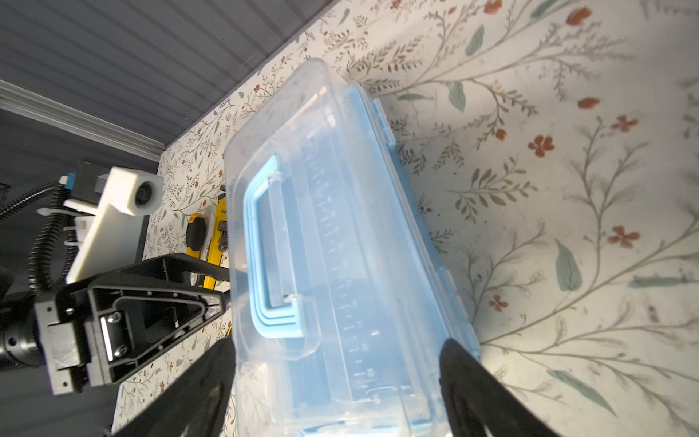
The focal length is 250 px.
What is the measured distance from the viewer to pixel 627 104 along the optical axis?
0.174m

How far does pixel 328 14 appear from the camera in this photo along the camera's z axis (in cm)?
40.6

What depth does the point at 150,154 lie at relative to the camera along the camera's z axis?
79.4 centimetres

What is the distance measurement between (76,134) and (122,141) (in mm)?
97

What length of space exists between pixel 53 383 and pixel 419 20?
0.442 m

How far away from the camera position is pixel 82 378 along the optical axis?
15.6 cm

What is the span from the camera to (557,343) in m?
0.171

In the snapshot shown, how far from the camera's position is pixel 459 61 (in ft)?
0.834

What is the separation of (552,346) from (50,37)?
87.1 cm

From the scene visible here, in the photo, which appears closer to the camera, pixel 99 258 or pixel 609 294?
pixel 609 294

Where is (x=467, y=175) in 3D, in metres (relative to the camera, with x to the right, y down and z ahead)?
(0.122, -0.033, 0.228)

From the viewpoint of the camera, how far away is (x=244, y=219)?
0.216 metres

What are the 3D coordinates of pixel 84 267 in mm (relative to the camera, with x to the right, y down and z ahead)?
(-182, 37, 176)

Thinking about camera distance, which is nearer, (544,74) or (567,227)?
(567,227)

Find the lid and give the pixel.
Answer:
(340, 227)

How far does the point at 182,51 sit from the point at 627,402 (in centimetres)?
75.4

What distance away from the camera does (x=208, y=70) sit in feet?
1.851

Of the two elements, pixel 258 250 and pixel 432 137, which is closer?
pixel 258 250
